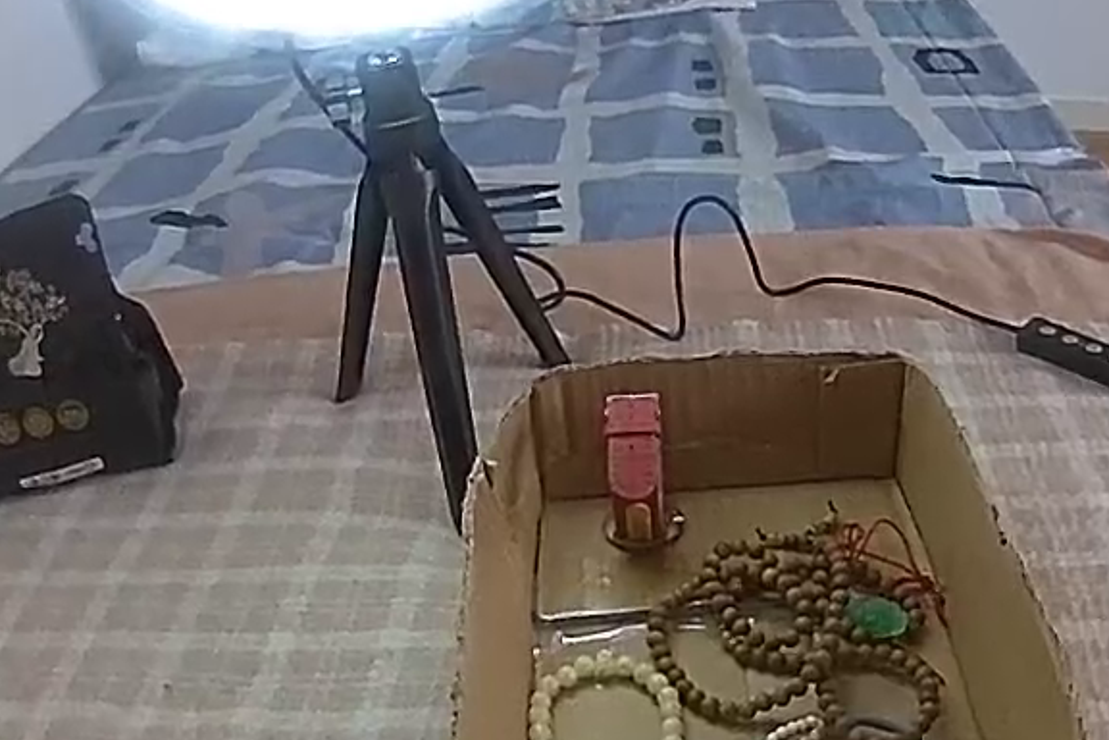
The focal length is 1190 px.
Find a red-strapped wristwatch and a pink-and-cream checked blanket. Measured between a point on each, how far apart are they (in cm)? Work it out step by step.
Red-strapped wristwatch: at (638, 465), depth ≈ 44.2 cm
Pink-and-cream checked blanket: at (79, 706), depth ≈ 42.7 cm
Gap in the image plane ≈ 24.3 cm
Depth gap = 44.2 − 42.7 = 1.5 cm
Distance = √(gap in the image plane² + depth gap²) = √(24.3² + 1.5²) = 24.3 cm
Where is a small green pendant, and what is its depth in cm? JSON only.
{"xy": [882, 617], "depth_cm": 42.9}
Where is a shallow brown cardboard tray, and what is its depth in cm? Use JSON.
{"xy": [1044, 685], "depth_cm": 34.2}
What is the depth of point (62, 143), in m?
1.070
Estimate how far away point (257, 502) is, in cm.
52.9
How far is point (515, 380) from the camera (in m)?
0.602
